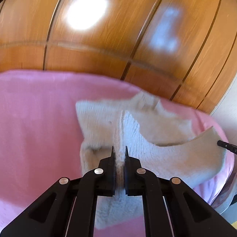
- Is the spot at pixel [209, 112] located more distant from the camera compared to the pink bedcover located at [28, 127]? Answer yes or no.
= Yes.
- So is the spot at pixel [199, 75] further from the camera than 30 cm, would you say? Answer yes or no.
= Yes.
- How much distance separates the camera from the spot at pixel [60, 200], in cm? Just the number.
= 4.5
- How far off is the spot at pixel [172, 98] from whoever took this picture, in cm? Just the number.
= 70.4
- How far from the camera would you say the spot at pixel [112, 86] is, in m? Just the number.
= 0.469
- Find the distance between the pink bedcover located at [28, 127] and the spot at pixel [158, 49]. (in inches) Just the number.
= 23.9
